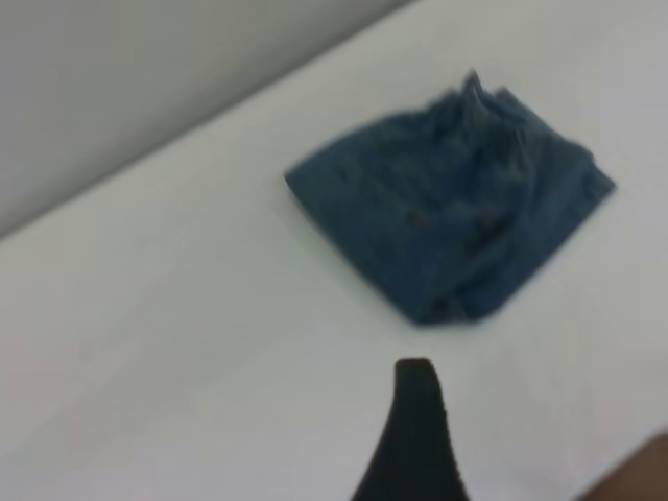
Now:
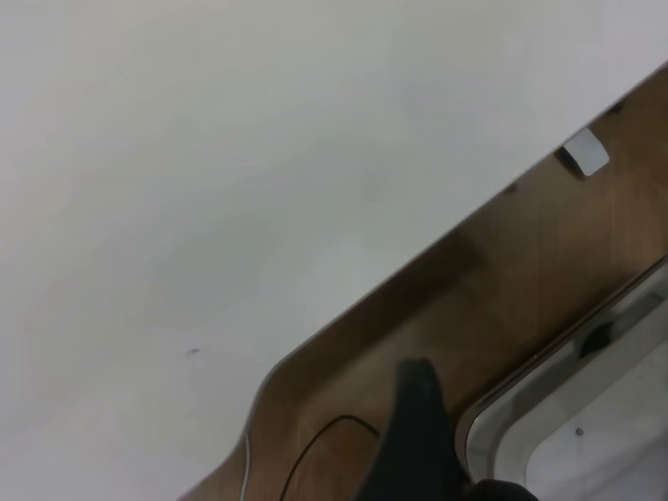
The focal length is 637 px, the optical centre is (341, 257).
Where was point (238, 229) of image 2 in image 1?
out of view
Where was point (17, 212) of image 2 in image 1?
out of view
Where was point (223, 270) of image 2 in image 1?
out of view
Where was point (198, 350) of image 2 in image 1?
out of view
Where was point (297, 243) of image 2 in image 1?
out of view
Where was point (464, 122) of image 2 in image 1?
out of view
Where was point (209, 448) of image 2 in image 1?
out of view
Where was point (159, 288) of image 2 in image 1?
out of view
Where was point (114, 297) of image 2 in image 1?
out of view
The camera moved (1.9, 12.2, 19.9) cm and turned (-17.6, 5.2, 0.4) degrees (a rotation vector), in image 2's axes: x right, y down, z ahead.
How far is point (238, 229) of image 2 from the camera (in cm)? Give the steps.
Match in image 1: out of view, so can't triangulate
Estimated depth ~ 36.0 cm
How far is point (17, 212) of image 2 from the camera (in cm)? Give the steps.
Match in image 1: out of view, so can't triangulate
Estimated depth ~ 36.0 cm
